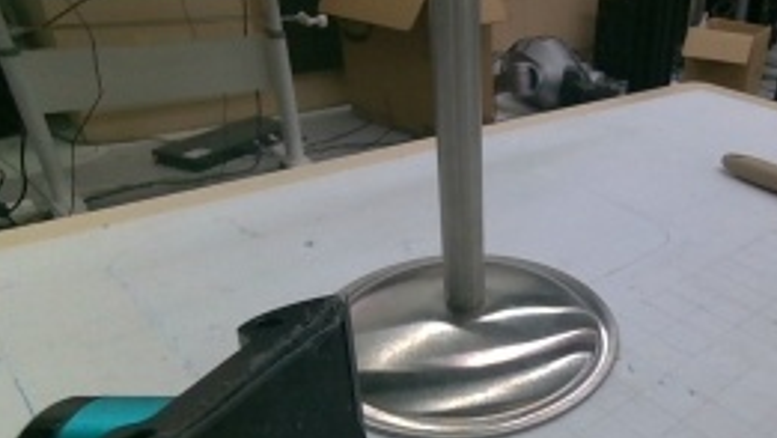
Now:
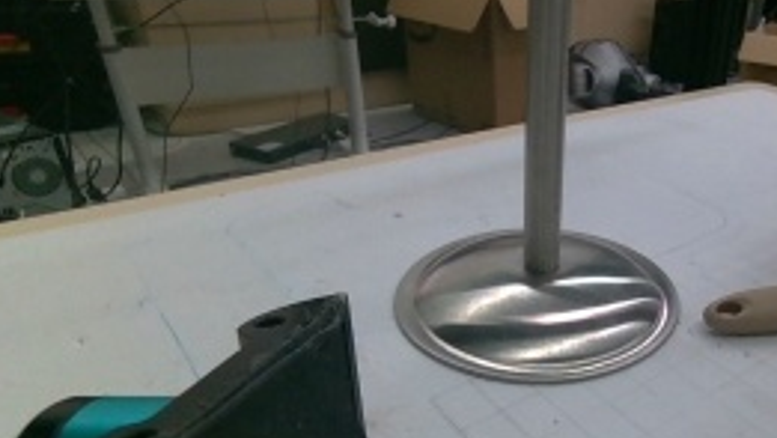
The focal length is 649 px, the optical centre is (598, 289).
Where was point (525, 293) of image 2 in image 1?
[446, 333]
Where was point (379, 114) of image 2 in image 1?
[315, 117]
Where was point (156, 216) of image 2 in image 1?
[22, 254]
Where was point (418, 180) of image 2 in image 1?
[334, 201]
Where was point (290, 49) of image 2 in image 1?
[213, 50]
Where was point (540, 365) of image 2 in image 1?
[462, 419]
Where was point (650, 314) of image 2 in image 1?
[586, 349]
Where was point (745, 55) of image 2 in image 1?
[689, 50]
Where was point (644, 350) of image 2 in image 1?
[580, 393]
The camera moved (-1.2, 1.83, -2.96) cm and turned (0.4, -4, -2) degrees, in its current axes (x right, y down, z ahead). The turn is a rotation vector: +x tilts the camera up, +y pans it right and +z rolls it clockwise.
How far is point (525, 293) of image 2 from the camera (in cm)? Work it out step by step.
Same point in image 1: (446, 333)
Lens distortion: small
With the camera's turn undone = (446, 333) rotated by (-0.4, 4, 2) degrees = (492, 332)
Shift in y = 332 - 293 = 39 px
Pixels from centre = 332 - 289 = 43 px
Depth = (focal length * move down - pixels from centre * move ahead) / shift = (649 * 1.83 - 43 * (-2.96)) / 39 = (1187.67 - (-127.28)) / 39 = 1314.95 / 39 = 33.7 cm
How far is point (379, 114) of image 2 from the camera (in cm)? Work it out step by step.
Same point in image 1: (315, 117)
Lens distortion: small
With the camera's turn undone = (315, 117) rotated by (-0.4, 4, 2) degrees = (374, 118)
Shift in x = 374 - 379 = -5 px, too small to triangulate
Depth ~ 255.4 cm
